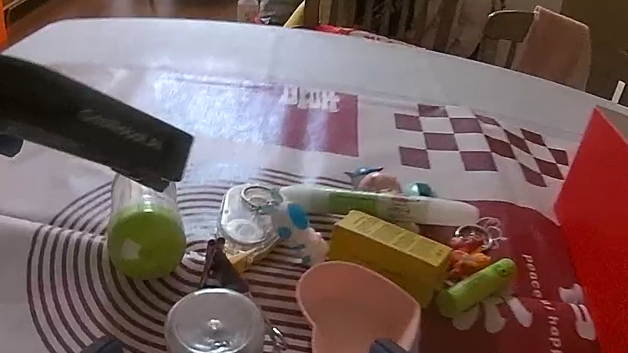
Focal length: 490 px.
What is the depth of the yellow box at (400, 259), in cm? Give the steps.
Real size ≈ 7.5 cm
Endpoints: (334, 225), (444, 282)
Apparent size = √((444 - 334)² + (282 - 225)²) = 124 px
Distance from the camera = focal length × real size / apparent size = 490 × 7.5 / 124 = 29.6 cm
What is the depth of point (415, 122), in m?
0.472
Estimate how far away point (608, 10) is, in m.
1.664
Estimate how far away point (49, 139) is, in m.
0.155
